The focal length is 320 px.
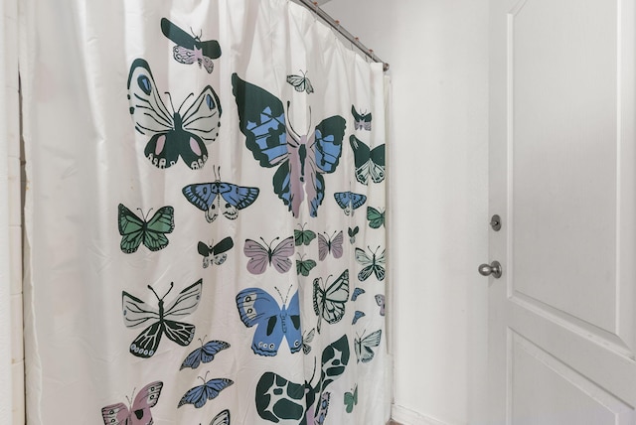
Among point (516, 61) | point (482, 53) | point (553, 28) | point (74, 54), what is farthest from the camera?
point (482, 53)

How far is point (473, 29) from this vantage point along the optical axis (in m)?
1.37

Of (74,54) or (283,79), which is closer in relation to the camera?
(74,54)

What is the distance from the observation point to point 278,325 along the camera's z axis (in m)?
0.96

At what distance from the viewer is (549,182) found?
2.89 feet

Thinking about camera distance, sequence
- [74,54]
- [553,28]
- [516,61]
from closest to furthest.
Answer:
[74,54] < [553,28] < [516,61]

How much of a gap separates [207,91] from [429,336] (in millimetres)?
1375

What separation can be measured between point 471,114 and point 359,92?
49 cm

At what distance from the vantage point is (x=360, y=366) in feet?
4.60

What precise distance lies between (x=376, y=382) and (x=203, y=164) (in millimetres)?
1230

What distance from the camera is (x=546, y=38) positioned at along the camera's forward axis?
90 cm

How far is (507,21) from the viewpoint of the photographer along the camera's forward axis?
1.07 metres

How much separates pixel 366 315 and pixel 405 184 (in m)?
0.64

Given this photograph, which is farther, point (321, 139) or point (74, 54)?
point (321, 139)

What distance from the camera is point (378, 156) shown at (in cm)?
144

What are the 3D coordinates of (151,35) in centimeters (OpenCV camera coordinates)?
(-37, -39, 71)

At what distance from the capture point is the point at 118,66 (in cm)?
66

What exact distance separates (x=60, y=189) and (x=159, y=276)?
26cm

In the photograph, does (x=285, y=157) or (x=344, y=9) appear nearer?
(x=285, y=157)

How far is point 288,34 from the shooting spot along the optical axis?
3.37 ft

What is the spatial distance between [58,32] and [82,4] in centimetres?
7

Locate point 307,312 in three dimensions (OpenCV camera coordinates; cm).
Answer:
(-3, 33, 108)

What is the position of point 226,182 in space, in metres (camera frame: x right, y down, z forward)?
(-0.25, -0.08, 0.86)
